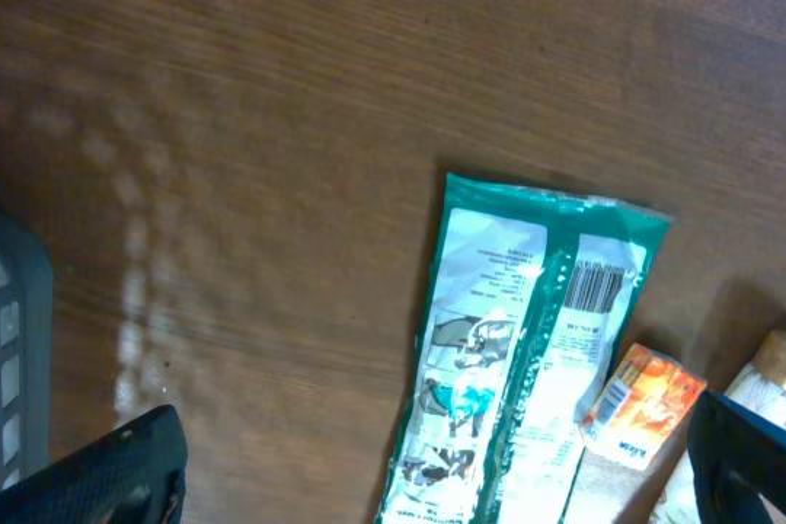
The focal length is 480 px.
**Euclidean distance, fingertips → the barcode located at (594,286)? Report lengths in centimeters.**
~22.2 centimeters

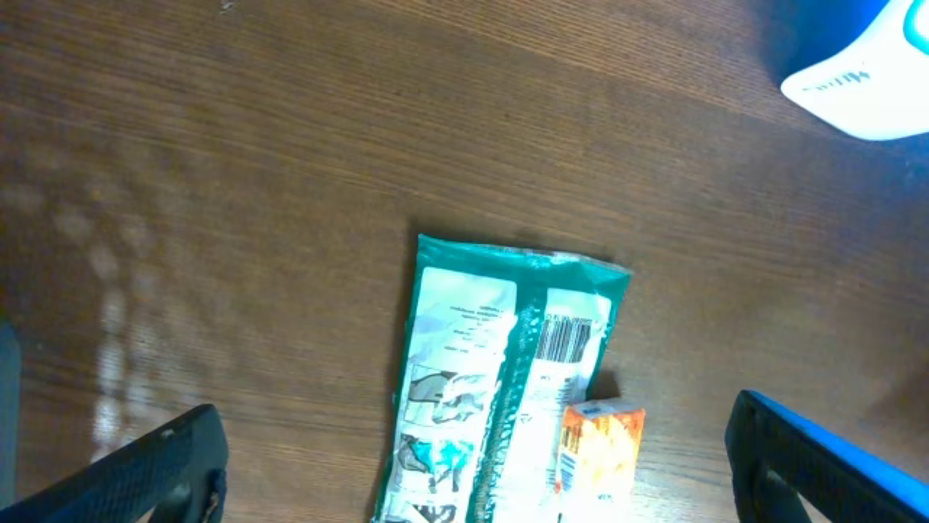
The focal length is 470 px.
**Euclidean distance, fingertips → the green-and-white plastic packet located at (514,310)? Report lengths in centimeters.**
~20.4 centimeters

